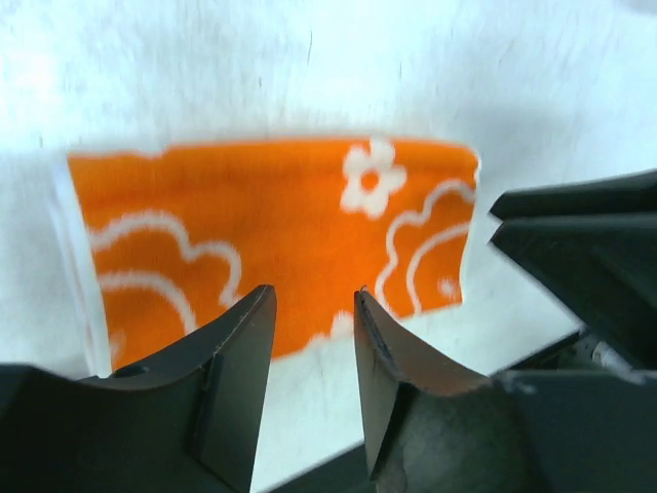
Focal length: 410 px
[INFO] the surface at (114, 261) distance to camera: 176 millimetres
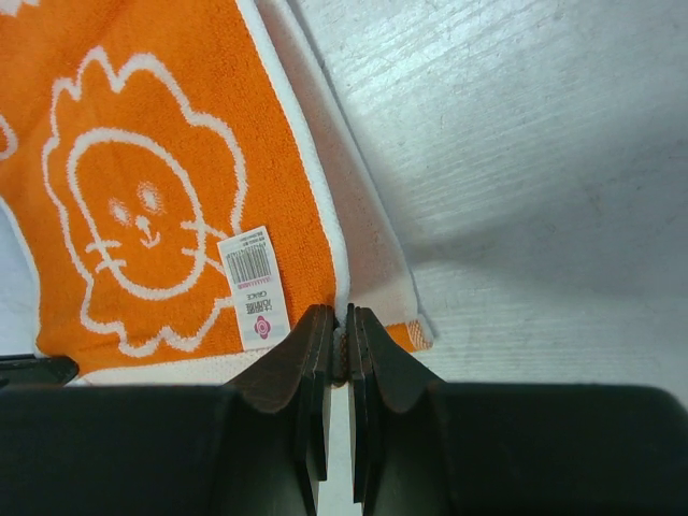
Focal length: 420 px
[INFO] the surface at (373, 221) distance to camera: 166 millimetres
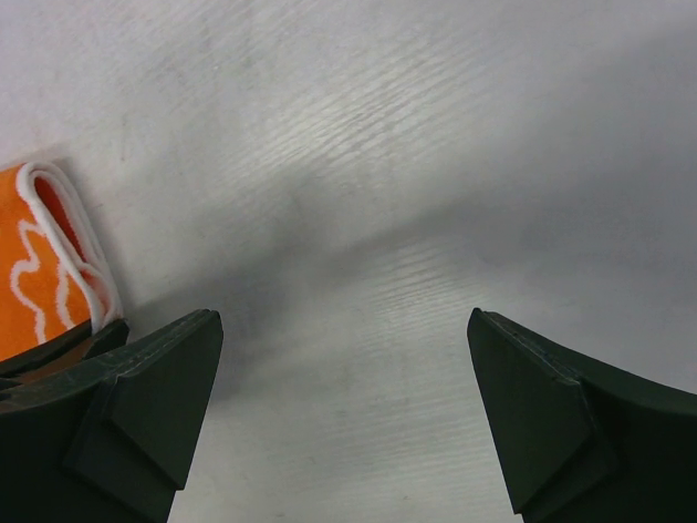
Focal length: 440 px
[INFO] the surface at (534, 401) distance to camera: 100 millimetres
